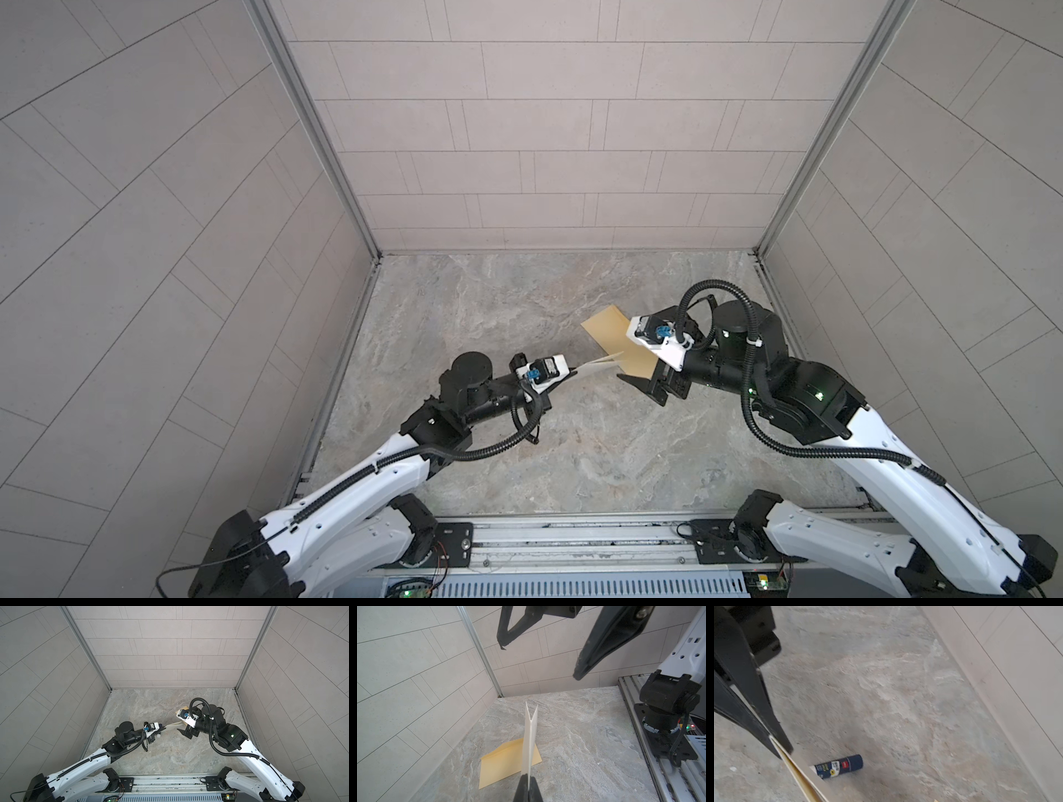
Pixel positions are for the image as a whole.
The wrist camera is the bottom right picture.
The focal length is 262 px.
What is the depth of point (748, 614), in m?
0.186
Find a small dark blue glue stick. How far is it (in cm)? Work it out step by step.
Pixel: (837, 767)
Edges: (816, 773), (862, 761)
Apparent span = √((862 - 816)² + (773 - 761)²) = 48 px
Real span ≈ 8.1 cm
Depth = focal length × real span / apparent span = 262 × 8.1 / 48 = 44.2 cm
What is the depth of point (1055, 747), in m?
0.584
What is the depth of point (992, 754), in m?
0.607
